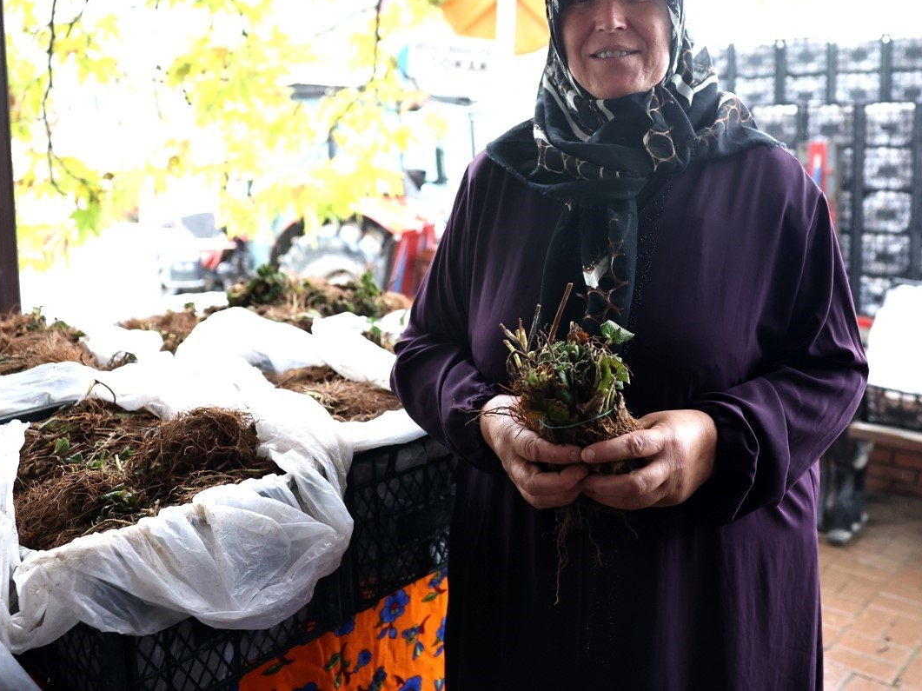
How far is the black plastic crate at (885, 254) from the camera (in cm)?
621.5
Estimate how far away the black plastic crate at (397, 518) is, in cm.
189.9
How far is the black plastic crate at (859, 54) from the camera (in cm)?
651.2
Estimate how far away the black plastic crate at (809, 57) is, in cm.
674.6
